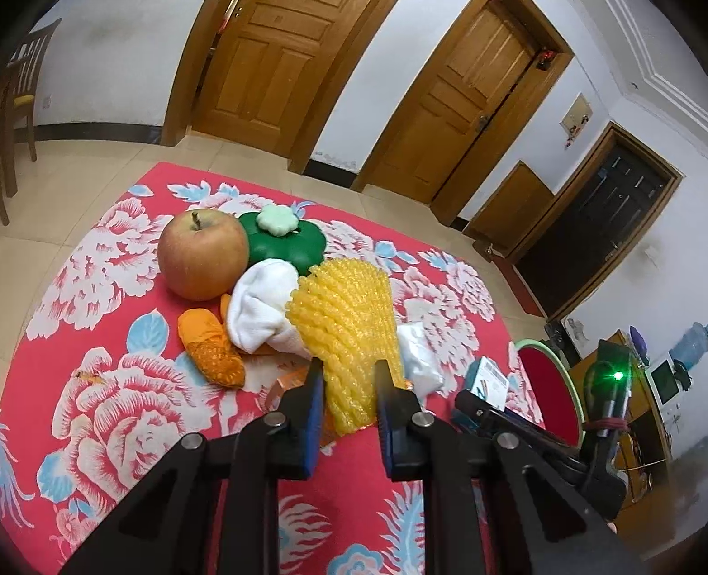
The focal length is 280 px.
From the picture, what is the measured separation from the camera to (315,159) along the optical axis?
166.1cm

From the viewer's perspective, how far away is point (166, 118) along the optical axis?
115.1 centimetres

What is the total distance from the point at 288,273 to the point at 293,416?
116 millimetres

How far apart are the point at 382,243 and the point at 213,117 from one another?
6.130ft

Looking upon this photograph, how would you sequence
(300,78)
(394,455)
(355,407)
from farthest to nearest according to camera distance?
(300,78), (355,407), (394,455)

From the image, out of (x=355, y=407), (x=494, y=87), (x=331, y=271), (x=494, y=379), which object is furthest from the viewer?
(x=494, y=87)

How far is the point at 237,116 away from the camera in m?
1.519

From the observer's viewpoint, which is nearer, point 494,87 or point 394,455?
point 394,455

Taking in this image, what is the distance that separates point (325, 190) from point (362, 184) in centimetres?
31.0

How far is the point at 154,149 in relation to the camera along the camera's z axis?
1194 millimetres

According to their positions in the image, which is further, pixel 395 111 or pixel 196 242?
pixel 395 111

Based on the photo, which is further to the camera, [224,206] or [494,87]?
[494,87]

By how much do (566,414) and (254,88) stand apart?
2.145m

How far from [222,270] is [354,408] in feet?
0.405

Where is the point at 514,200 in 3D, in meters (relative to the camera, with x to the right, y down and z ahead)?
(1.471, -0.809, 2.168)

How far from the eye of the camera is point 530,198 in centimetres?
216.2

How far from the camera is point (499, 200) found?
216.5 cm

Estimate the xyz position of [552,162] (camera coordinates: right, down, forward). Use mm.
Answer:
(1828, -1170, 1897)

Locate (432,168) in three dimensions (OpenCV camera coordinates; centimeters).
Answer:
(66.5, -101.7, 215.5)

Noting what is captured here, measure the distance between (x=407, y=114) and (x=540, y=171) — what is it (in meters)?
1.434

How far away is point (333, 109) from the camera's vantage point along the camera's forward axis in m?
1.416

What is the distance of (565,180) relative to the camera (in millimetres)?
2053

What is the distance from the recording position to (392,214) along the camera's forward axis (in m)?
1.916
